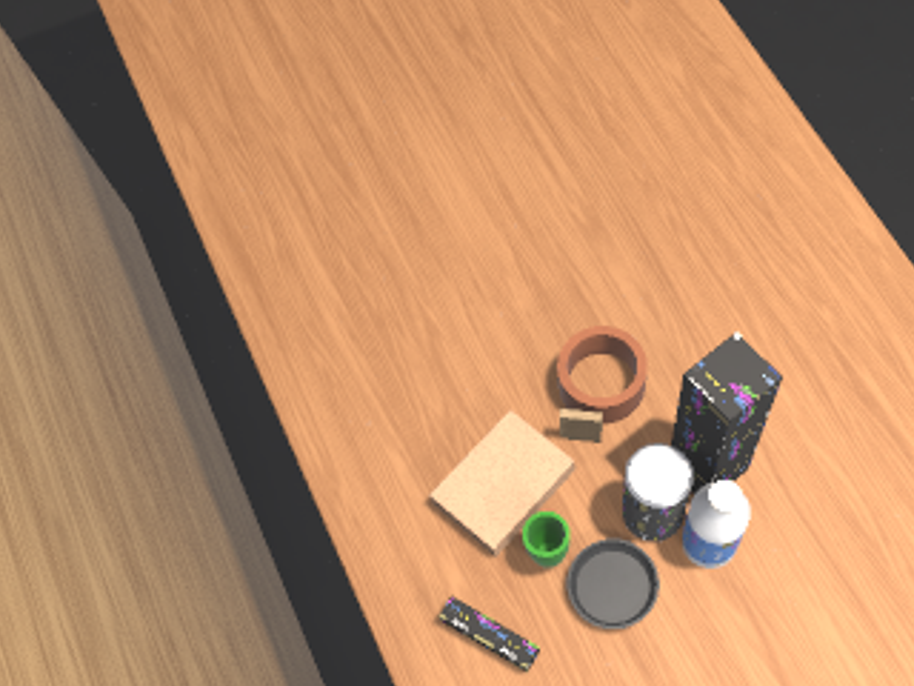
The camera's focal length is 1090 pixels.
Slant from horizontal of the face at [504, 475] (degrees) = 0
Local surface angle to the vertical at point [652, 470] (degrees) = 90
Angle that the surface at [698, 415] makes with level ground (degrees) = 90
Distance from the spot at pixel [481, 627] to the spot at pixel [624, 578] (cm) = 16
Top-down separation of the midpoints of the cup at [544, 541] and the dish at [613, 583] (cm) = 8
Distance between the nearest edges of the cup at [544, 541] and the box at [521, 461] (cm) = 2
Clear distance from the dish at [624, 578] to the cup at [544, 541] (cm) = 1
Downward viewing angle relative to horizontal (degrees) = 62
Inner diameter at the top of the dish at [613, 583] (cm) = 9
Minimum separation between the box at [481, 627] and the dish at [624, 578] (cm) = 5
